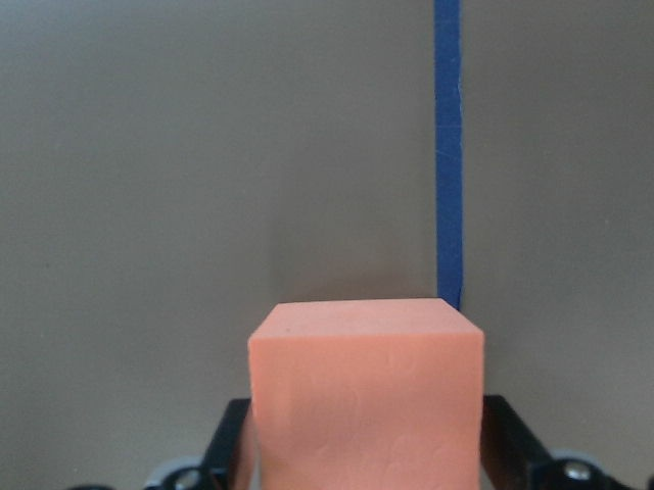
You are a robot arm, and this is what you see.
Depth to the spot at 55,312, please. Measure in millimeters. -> around 185 millimeters
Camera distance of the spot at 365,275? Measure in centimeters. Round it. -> around 18 centimeters
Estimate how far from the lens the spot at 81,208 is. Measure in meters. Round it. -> around 0.18 meters
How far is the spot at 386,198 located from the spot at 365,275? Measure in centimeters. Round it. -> around 3 centimeters
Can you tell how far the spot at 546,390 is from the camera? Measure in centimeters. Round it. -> around 18 centimeters
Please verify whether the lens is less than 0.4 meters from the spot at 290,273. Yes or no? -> yes
